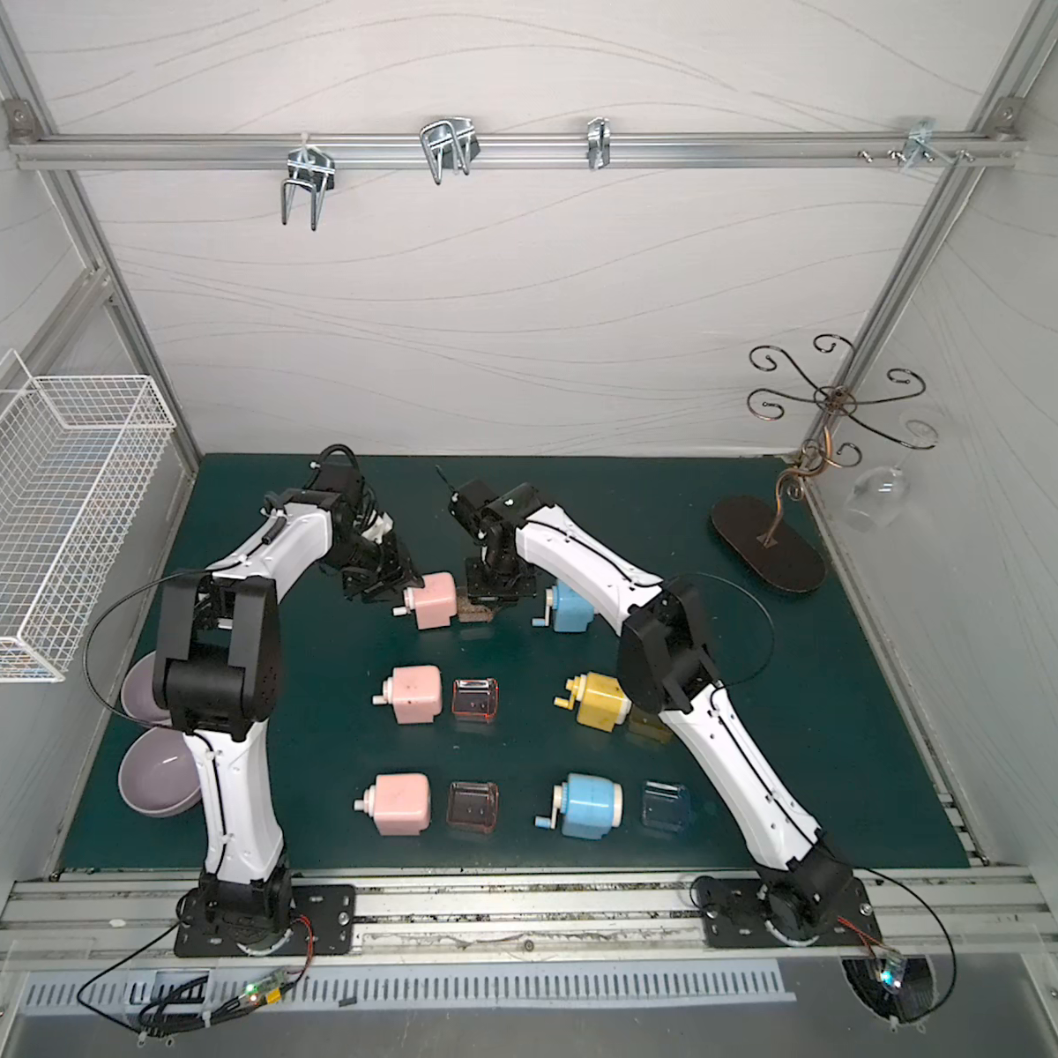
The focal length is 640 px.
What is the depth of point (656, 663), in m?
0.653
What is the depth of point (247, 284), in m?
0.992
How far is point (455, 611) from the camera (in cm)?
97.9
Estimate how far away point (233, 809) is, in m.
0.598
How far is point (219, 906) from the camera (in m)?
0.656
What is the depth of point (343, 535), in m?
0.778
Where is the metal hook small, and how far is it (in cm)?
(599, 152), 79.6 cm
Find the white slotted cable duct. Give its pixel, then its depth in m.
(610, 985), 0.712 m
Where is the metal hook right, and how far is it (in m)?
(920, 143), 0.780 m
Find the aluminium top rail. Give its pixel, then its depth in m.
(964, 148), 0.806 m
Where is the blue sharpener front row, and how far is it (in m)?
(586, 806), 0.759 m
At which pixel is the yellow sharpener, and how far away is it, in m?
(600, 701), 0.851 m
